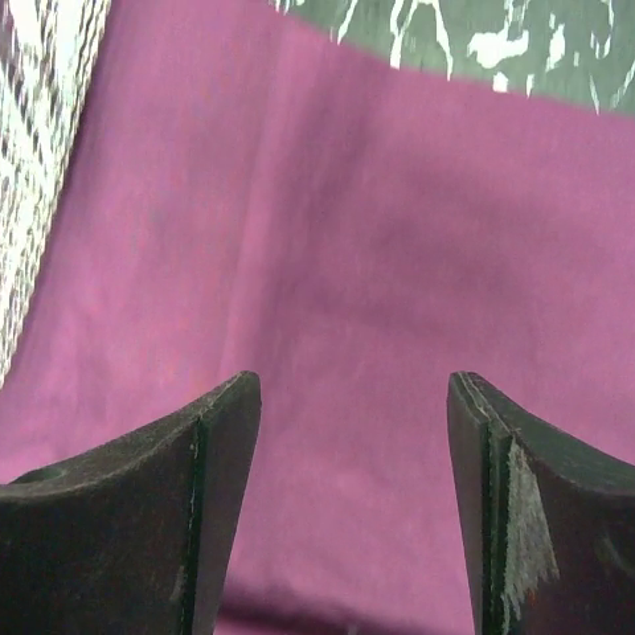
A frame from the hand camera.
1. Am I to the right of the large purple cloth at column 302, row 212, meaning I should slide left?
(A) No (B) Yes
(B)
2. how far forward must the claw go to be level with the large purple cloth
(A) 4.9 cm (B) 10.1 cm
(B)
